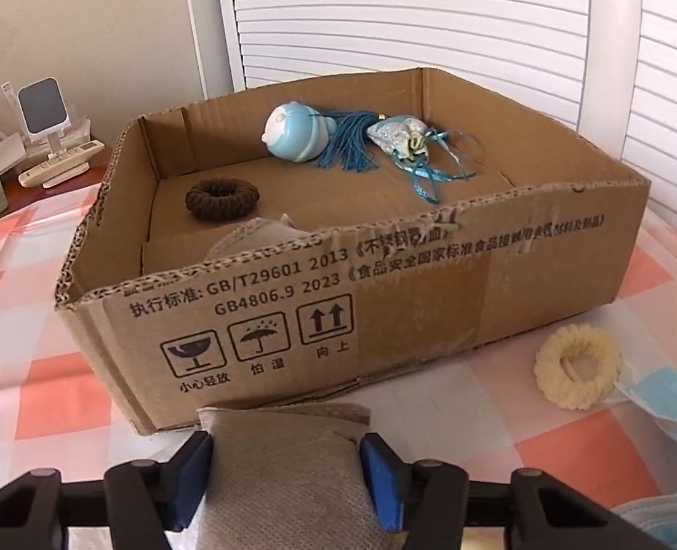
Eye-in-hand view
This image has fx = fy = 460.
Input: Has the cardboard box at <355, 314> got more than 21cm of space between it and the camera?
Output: No
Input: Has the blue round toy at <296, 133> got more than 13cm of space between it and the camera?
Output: Yes
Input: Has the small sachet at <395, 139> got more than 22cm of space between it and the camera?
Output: Yes
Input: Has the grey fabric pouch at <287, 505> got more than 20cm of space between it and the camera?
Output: No
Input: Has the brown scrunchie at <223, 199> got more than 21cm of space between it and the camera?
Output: Yes
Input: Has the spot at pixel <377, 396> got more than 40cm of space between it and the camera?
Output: No
